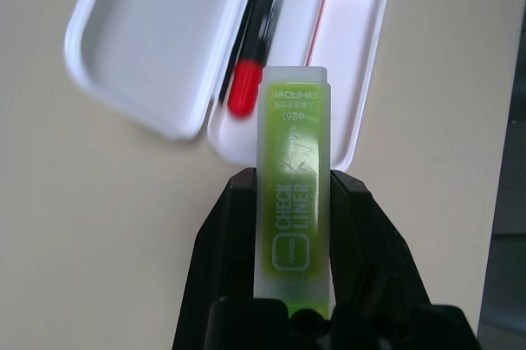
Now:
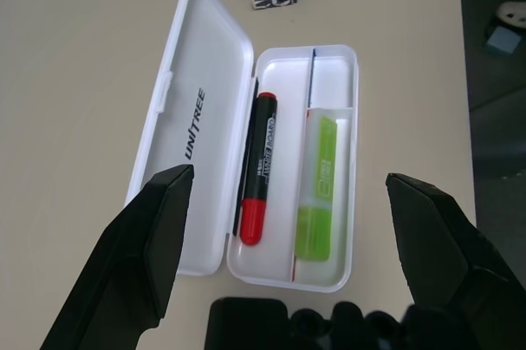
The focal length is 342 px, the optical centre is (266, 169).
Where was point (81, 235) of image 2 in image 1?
[35, 86]
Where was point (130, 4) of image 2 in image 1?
out of view
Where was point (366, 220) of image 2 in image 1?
[379, 106]
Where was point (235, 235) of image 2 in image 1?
[221, 101]
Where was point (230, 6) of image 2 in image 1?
out of view
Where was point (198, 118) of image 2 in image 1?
out of view
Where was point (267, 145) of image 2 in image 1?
[274, 6]
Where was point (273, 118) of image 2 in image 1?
out of view
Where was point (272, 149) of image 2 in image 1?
[279, 11]
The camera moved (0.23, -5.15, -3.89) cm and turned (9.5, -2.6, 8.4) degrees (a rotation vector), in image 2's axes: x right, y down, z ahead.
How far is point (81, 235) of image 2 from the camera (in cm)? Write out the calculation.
Match in image 1: (35, 86)
Lens distortion: small
Without the rotation = (35, 86) rotated by (-9.5, 2.6, -8.4) degrees = (56, 177)
Disparity in y = 177 - 235 = -58 px
Pixels from centre = 177 - 169 = 8 px
Depth = (focal length * move down - pixels from centre * move ahead) / disparity = (342 * (-5.15) - 8 * (-3.89)) / (-58) = (-1761.3 - (-31.12)) / (-58) = -1730.18 / (-58) = 29.8 cm
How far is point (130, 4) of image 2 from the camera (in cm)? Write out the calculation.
Match in image 1: out of view, so can't triangulate
Estimated depth: about 39.1 cm
